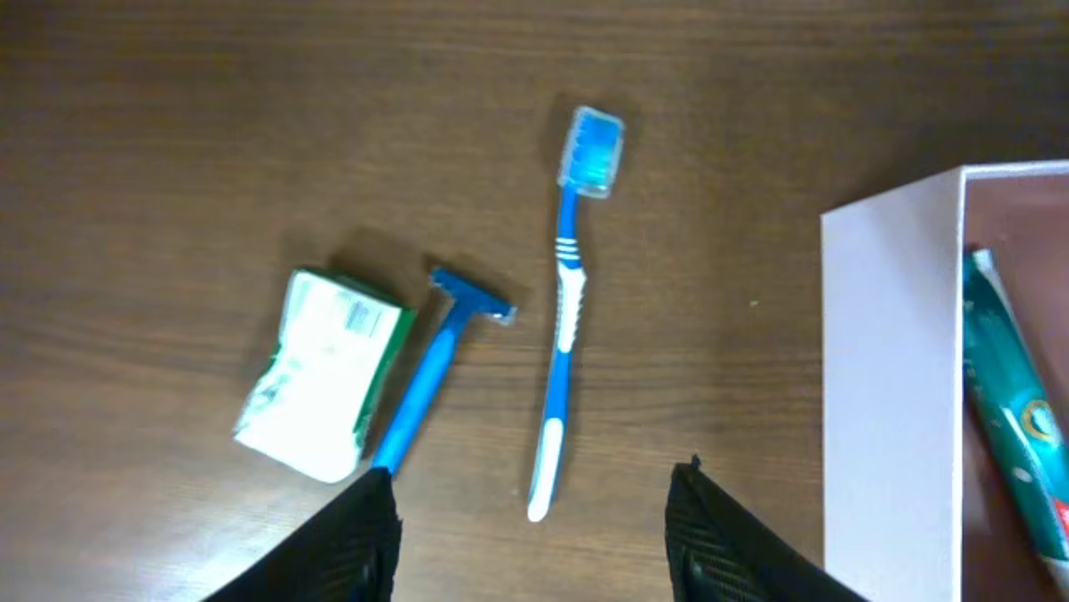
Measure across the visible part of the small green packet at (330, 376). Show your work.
True size: about 4.9 cm
Edge pixels: (275, 355), (377, 395)
Size in pixels = sqrt((377 - 275)^2 + (395 - 355)^2) = 110 px
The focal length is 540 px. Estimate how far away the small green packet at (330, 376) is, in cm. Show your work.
Distance = focal length * true size / size in pixels = 540 * 4.9 / 110 = 24.1 cm
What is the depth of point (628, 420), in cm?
25.2
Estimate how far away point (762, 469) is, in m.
0.244
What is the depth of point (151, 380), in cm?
28.3
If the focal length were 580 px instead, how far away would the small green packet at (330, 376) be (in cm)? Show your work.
Distance = focal length * true size / size in pixels = 580 * 4.9 / 110 = 25.8 cm
